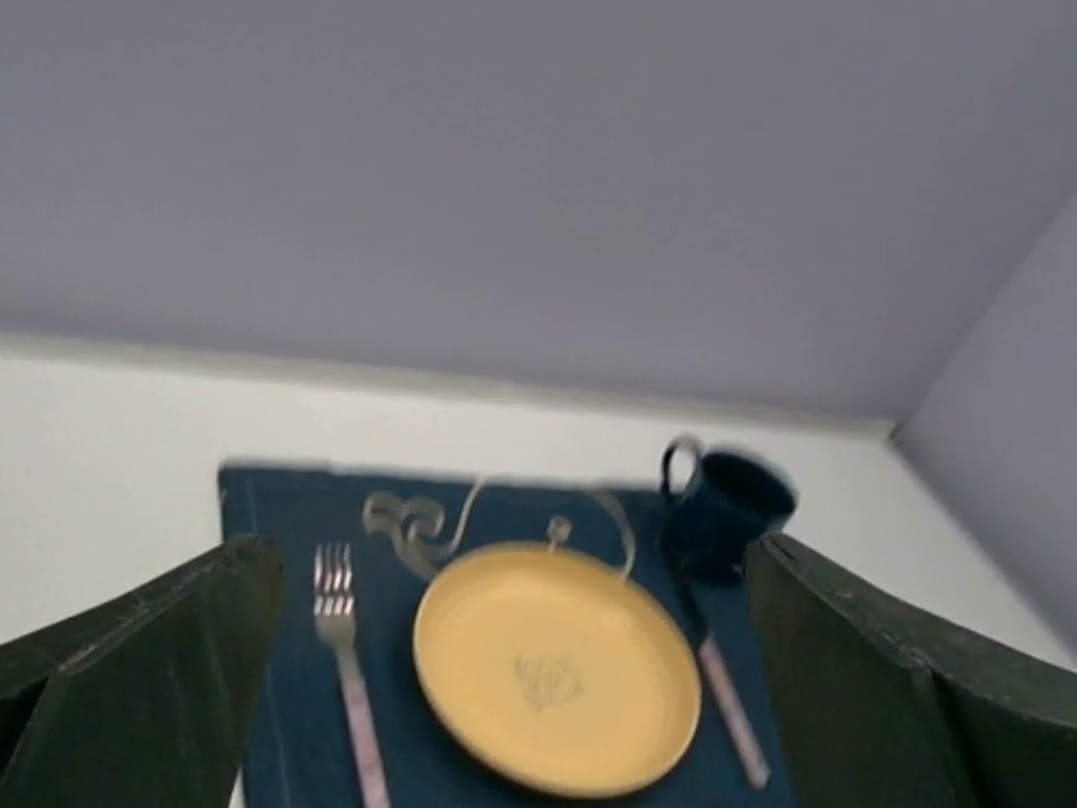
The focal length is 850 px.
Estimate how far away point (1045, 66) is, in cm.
79.1
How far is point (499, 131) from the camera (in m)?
0.69
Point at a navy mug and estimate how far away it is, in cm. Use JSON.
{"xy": [735, 499], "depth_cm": 73.4}
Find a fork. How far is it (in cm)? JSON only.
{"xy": [334, 605], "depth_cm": 56.1}
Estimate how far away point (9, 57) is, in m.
0.56
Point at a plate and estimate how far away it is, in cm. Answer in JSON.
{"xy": [551, 661], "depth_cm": 58.1}
